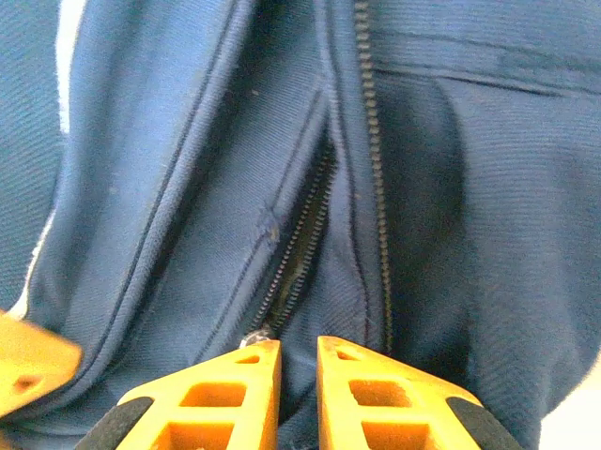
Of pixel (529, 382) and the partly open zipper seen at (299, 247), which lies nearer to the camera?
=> pixel (529, 382)
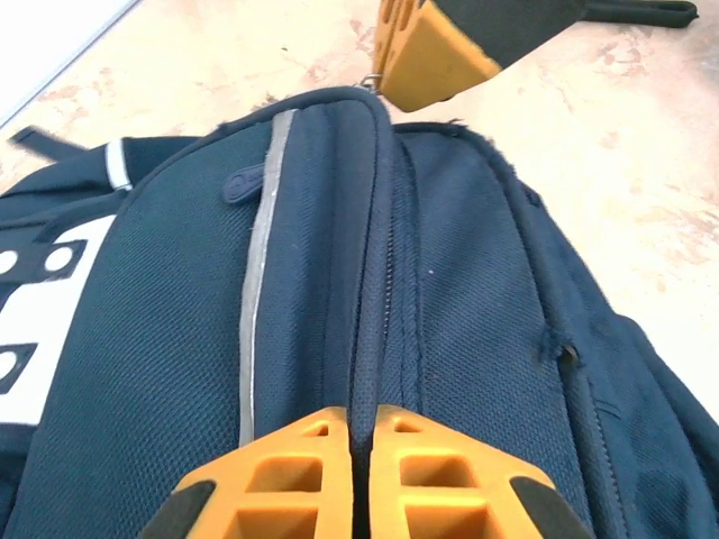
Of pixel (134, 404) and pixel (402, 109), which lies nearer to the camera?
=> pixel (134, 404)
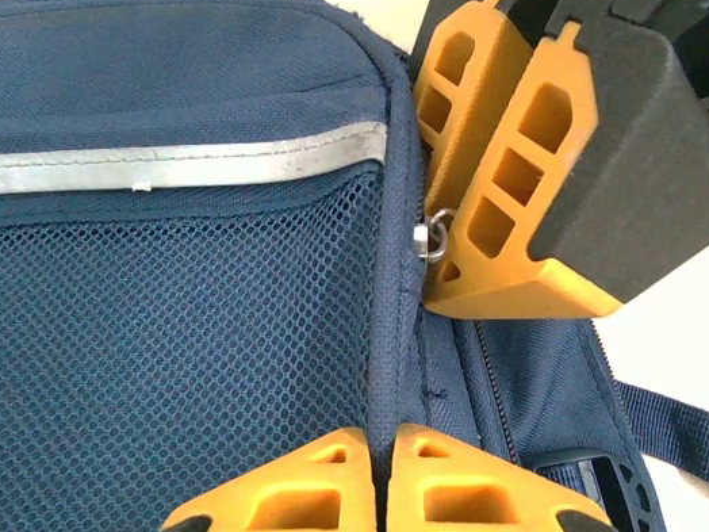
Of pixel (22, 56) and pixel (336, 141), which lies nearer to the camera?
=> pixel (336, 141)
